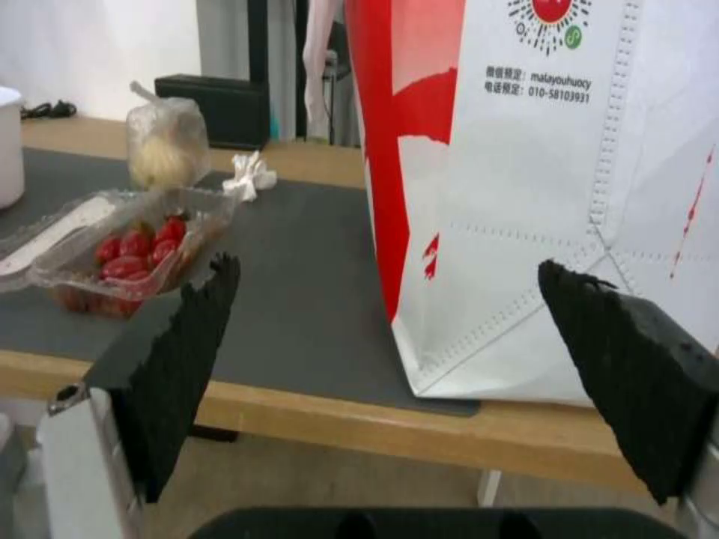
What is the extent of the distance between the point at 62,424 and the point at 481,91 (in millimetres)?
202

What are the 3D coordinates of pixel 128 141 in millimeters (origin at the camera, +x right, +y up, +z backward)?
(-314, 129, -495)

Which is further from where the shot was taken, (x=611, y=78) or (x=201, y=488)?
(x=201, y=488)

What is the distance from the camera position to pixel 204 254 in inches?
15.12

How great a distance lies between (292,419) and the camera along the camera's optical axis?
0.827 ft

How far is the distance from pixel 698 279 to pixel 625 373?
0.643ft

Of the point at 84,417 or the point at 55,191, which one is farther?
the point at 55,191

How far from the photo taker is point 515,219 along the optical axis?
0.692ft

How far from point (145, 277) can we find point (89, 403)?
0.270m

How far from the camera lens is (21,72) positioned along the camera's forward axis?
0.850 m

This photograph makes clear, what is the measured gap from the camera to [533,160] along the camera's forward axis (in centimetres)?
20.2

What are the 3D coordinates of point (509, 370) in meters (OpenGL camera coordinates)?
(0.100, -0.052, -0.241)

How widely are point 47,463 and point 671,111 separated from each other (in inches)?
10.60

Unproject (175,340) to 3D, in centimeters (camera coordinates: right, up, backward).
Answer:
(-4.1, -1.2, -8.2)

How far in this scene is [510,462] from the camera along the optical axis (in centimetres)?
25.0

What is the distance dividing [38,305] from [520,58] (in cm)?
38.1

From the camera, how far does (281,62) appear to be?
1.093m

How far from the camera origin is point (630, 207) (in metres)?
0.205

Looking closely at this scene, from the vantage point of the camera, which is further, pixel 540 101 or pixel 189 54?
pixel 189 54

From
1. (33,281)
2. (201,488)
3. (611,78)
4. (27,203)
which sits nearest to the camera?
(611,78)

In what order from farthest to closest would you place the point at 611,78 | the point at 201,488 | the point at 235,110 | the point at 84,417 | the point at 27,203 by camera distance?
the point at 201,488
the point at 235,110
the point at 27,203
the point at 611,78
the point at 84,417

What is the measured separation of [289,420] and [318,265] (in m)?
0.169

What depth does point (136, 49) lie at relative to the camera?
811 millimetres
